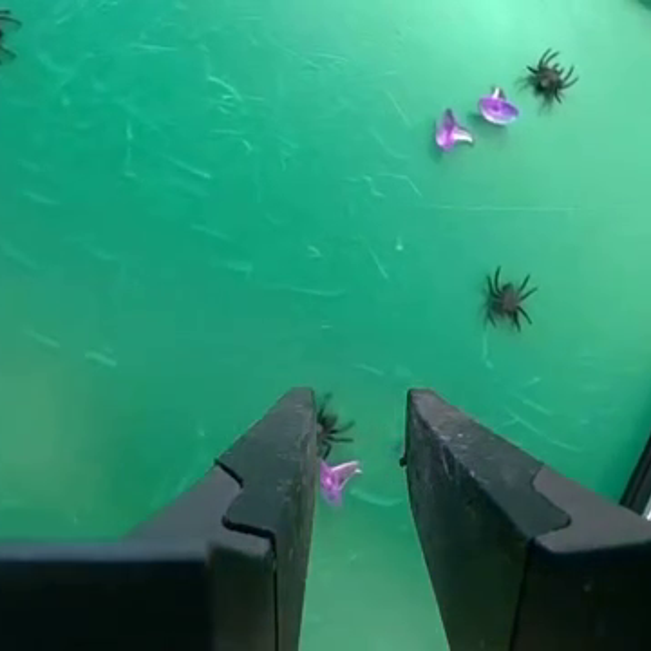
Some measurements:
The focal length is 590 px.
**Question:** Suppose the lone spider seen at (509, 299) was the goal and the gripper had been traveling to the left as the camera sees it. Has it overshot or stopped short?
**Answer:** overshot

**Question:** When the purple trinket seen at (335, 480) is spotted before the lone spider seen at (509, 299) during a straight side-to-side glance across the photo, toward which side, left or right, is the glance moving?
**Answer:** right

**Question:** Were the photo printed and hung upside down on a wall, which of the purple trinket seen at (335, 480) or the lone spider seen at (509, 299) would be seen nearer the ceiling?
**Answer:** the purple trinket

